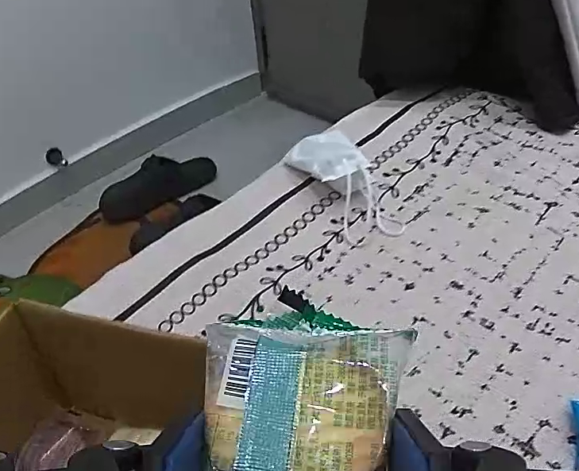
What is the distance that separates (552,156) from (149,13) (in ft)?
3.800

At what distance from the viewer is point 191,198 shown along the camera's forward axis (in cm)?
124.2

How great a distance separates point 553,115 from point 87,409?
47.6 cm

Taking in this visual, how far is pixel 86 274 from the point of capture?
1.165 metres

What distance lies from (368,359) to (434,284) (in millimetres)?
279

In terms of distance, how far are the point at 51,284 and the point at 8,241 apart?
0.794 feet

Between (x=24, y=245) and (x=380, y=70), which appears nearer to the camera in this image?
(x=380, y=70)

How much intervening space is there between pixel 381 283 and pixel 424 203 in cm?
10.0

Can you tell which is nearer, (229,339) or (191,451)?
(191,451)

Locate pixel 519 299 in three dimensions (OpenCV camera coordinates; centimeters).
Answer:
(15.9, 4.2, 38.8)

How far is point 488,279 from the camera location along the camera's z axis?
407 mm

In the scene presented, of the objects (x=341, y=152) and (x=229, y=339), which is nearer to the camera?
(x=229, y=339)

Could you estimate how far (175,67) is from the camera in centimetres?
150.4

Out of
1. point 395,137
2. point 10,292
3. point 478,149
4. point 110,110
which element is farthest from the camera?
point 110,110

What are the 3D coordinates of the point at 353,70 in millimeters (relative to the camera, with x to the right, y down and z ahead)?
(157, -408, 1422)

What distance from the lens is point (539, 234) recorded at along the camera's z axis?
43.0 cm

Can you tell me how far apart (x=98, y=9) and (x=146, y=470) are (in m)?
1.386

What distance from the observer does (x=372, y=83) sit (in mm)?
654

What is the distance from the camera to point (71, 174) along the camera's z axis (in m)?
1.392

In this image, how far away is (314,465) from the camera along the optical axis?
0.124 metres

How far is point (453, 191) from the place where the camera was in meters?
0.487

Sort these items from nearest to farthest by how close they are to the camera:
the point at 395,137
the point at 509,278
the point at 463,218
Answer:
the point at 509,278 < the point at 463,218 < the point at 395,137

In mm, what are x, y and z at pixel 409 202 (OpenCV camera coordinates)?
(99, -28, 485)
